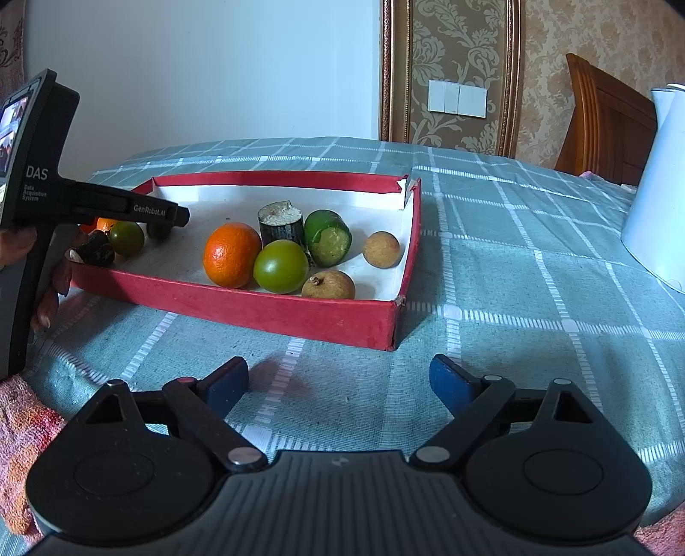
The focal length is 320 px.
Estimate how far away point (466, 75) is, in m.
0.68
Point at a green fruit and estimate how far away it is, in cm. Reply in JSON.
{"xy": [326, 234], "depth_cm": 22.0}
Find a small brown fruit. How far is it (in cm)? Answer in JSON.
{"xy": [326, 284], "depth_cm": 17.8}
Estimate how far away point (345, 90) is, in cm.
77.8
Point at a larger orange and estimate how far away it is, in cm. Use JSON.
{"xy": [234, 246], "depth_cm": 19.0}
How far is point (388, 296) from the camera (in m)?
0.20
